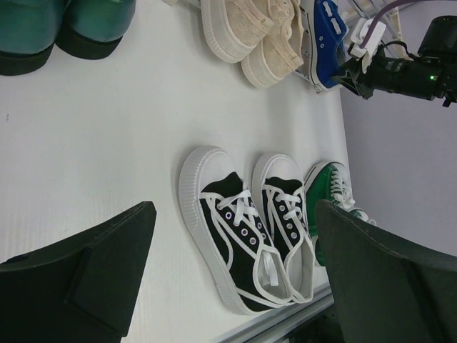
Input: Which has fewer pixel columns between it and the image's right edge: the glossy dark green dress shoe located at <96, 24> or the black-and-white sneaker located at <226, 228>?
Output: The black-and-white sneaker
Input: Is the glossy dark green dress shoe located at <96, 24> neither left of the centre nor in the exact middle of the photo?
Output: No
